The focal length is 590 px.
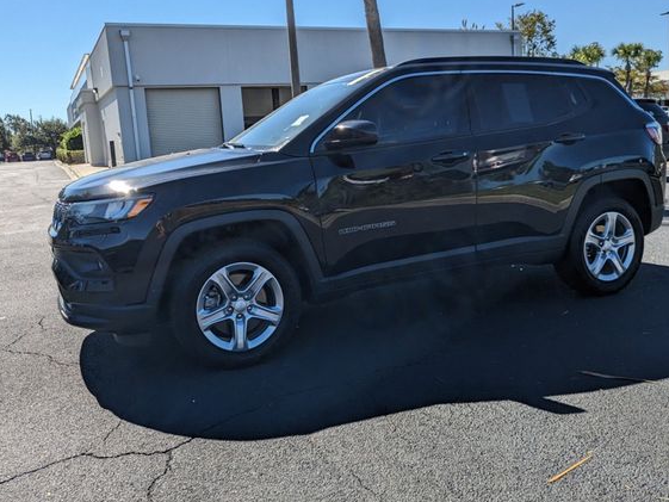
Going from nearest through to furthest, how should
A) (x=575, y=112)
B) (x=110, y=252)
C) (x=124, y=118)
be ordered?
1. (x=110, y=252)
2. (x=575, y=112)
3. (x=124, y=118)

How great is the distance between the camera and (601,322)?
4.59m

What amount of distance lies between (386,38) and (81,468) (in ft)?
92.4

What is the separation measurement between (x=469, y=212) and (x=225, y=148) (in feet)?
6.35

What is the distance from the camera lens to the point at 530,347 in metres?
4.14

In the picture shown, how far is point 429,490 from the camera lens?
2.59 meters

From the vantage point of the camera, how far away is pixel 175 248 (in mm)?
3581

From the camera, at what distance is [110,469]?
110 inches

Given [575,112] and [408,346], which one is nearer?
[408,346]

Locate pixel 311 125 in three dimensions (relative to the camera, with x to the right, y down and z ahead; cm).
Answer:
(-16, -86, 405)

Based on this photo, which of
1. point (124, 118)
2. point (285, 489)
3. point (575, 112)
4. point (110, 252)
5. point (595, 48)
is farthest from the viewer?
point (595, 48)

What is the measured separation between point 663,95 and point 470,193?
2553 inches

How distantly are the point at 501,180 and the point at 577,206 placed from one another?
2.73 feet

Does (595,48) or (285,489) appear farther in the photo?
(595,48)

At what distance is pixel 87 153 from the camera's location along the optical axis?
40.6m

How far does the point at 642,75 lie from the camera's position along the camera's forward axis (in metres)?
52.3

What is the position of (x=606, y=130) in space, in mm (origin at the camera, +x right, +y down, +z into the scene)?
(2284, -1013, 5034)

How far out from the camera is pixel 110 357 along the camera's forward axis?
413 cm

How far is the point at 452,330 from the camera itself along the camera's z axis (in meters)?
4.49

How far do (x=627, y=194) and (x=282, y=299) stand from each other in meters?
3.43

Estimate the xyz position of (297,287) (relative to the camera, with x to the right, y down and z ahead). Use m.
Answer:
(-0.25, 0.25, 3.95)

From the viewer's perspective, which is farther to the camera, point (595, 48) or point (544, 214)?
point (595, 48)

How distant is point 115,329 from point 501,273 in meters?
3.95
